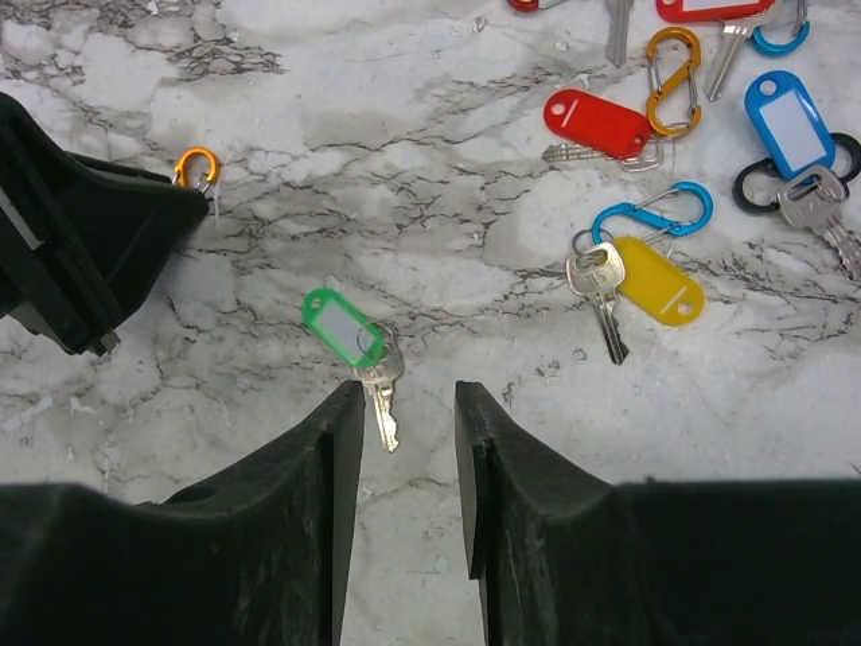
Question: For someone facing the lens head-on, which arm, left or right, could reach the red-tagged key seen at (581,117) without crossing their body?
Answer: left

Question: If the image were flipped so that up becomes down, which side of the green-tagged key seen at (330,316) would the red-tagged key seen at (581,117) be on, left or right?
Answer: right

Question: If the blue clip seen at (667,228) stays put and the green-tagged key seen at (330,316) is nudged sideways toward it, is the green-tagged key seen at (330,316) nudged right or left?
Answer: right

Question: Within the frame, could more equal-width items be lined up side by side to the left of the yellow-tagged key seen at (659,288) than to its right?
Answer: yes

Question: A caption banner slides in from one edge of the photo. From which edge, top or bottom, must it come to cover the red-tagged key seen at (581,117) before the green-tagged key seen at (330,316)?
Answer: top

